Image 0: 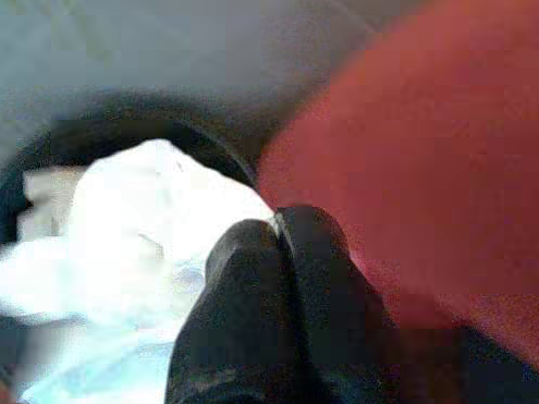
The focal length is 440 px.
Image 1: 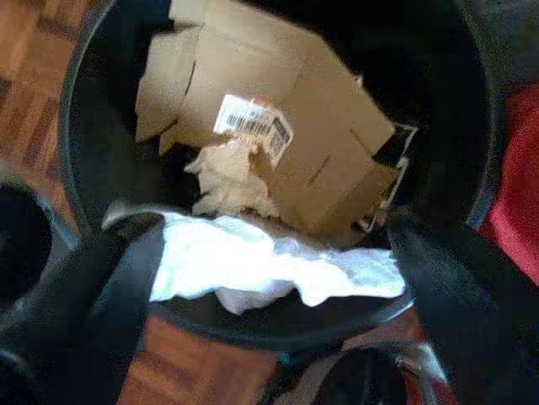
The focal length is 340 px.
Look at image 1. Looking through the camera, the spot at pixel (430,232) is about 0.080 meters away.
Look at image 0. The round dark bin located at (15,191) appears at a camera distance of 0.443 meters.
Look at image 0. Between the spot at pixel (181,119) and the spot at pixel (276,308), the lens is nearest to the spot at pixel (276,308).
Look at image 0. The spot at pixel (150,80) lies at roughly 0.441 meters from the camera.
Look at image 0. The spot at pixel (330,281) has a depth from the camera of 0.066 meters.
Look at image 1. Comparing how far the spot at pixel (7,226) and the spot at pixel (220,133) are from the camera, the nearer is the spot at pixel (7,226).
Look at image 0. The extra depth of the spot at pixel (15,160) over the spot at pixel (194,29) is 0.071 meters.
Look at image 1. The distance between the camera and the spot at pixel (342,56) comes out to 0.312 meters.
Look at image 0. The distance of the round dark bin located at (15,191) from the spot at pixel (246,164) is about 0.240 meters.
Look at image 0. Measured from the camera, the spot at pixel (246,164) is 0.427 meters away.
